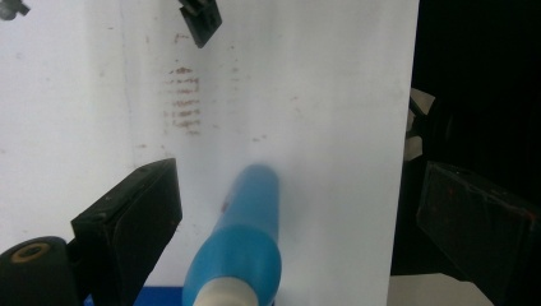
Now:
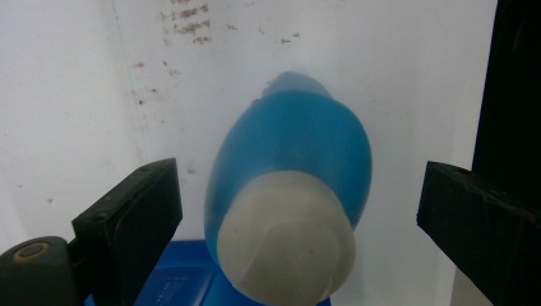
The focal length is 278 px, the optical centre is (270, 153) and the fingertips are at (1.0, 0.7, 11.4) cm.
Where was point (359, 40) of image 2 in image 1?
[311, 143]
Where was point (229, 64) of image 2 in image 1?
[211, 152]
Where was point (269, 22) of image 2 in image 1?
[245, 125]
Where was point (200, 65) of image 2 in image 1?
[190, 151]
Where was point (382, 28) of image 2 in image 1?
[329, 135]
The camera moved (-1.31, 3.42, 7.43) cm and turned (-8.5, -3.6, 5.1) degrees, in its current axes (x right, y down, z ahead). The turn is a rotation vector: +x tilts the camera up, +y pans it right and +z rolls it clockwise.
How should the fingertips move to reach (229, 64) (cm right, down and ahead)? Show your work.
In image 1: (211, 152)
Lens distortion: small
With the camera's turn undone = (211, 152) rotated by (8.5, 3.6, -5.1) degrees = (227, 115)
Shift in y = 115 - 64 = 51 px
Pixels from centre = 115 - 153 = -38 px
Depth = (focal length · move down - pixels from centre · move ahead) / shift = (278 · 3.42 - (-38) · 7.43) / 51 = (950.76 - (-282.34)) / 51 = 1233.1 / 51 = 24.2 cm
Right of the camera = (x - centre x) · depth / focal length = (229 - 270) · 24.2 / 278 = -3.6 cm
Down from the camera = (y - centre y) · depth / focal length = (64 - 153) · 24.2 / 278 = -7.7 cm
Offset = (right, down, depth) - fingertips = (-3.6, -7.7, 24.2) - (1.0, 0.7, 11.4) = (-4.6, -8.4, 12.8) cm
Between the fingers? no
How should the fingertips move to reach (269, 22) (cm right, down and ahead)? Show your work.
In image 1: (245, 125)
Lens distortion: small
With the camera's turn undone = (245, 125) rotated by (8.5, 3.6, -5.1) degrees = (258, 84)
Shift in y = 84 - 22 = 62 px
Pixels from centre = 84 - 153 = -69 px
Depth = (focal length · move down - pixels from centre · move ahead) / shift = (278 · 3.42 - (-69) · 7.43) / 62 = (950.76 - (-512.67)) / 62 = 1463.43 / 62 = 23.6 cm
Right of the camera = (x - centre x) · depth / focal length = (269 - 270) · 23.6 / 278 = -0.1 cm
Down from the camera = (y - centre y) · depth / focal length = (22 - 153) · 23.6 / 278 = -11.1 cm
Offset = (right, down, depth) - fingertips = (-0.1, -11.1, 23.6) - (1.0, 0.7, 11.4) = (-1.1, -11.8, 12.2) cm
Between the fingers? no
